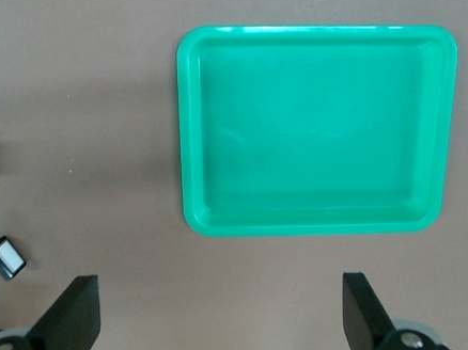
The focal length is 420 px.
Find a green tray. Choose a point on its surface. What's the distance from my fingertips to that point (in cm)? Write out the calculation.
Where the fingertips would meet: pixel (221, 281), depth ~ 16.4 cm
Green tray: pixel (315, 130), depth ~ 53.2 cm
Forward = object depth - fingertip depth = 53.2 - 16.4 = 36.8 cm
Right of the fingertips ~ 9.7 cm
Down from the fingertips ~ -6.0 cm
Straight-line distance = sqrt(forward**2 + right**2 + down**2) = sqrt(36.8**2 + 9.7**2 + (-6.0)**2) = 38.5 cm
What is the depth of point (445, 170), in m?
0.549
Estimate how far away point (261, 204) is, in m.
0.552
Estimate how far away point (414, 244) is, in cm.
57.4
